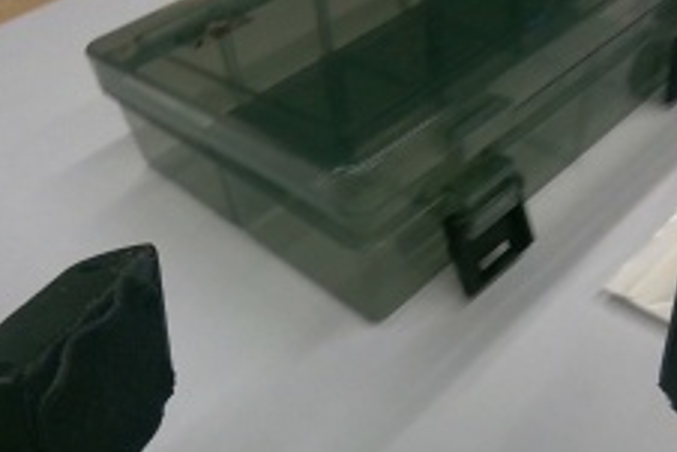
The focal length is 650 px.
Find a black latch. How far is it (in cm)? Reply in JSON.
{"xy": [486, 223], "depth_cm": 17.6}
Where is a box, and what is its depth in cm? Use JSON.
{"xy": [363, 94], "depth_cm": 24.6}
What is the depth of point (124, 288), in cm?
8.7
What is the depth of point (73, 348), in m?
0.074
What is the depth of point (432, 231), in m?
0.176
